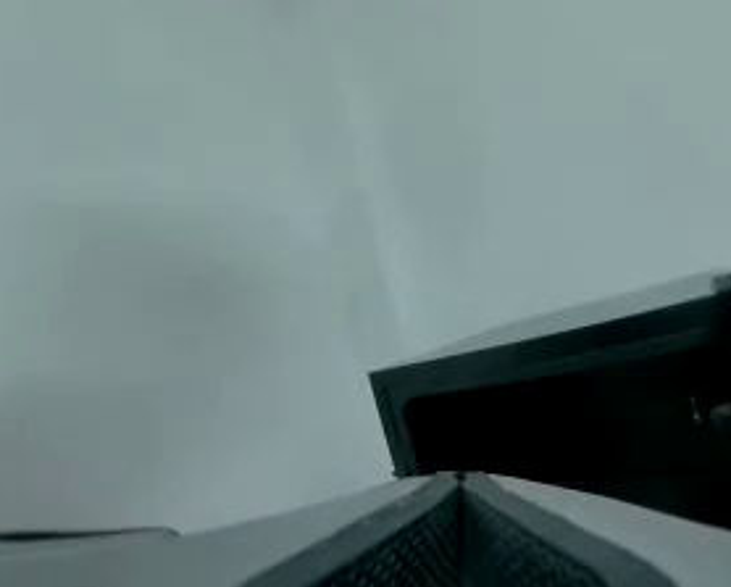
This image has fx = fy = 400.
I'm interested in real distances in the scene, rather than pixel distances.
The segment joining pixel (500, 509) and pixel (240, 319) has a length of 70.7 centimetres.
Straight-line distance, pixel (663, 332) to pixel (190, 351): 66.9 centimetres.
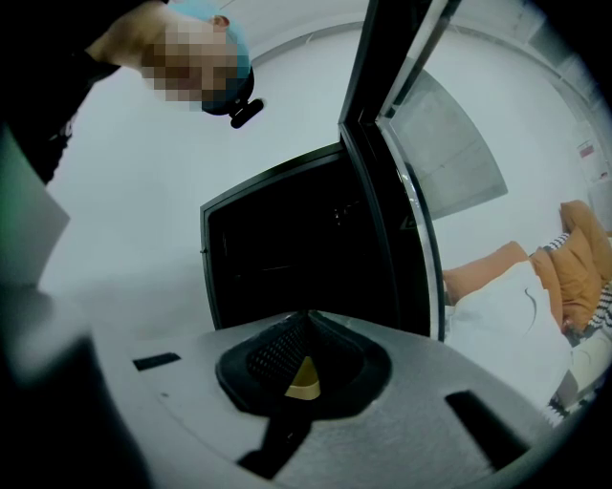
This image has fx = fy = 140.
The segment joining pixel (239, 185) and pixel (185, 185) has a length of 56.6 centimetres.
Straight-line distance, pixel (217, 197) to pixel (200, 163): 63.9 centimetres.
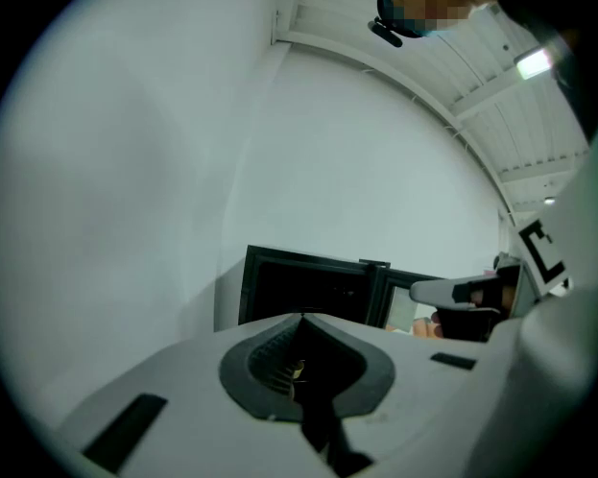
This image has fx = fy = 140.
The segment joining pixel (229, 315) and the fridge located at (307, 287) has a length of 48.8 centimetres.
Straight-line distance, pixel (394, 180) to pixel (201, 216): 113.3 centimetres.
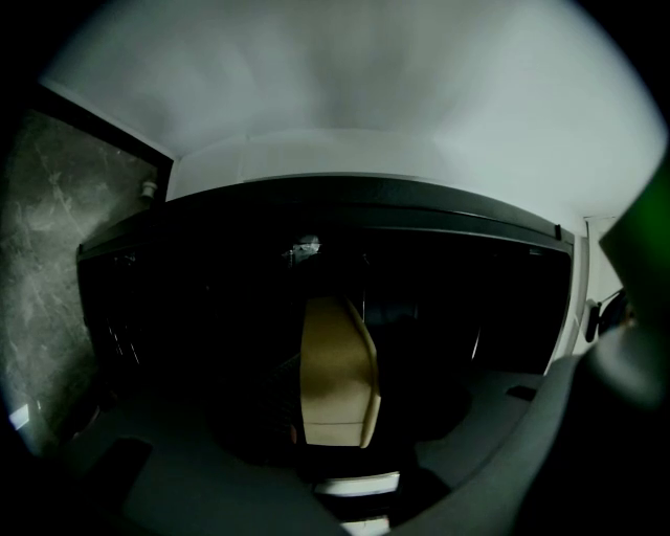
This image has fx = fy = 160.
The segment joining pixel (424, 149) and pixel (219, 181) has a length of 62.9 centimetres.
Straight-line distance, pixel (371, 162) to pixel (269, 144): 29.7 centimetres.
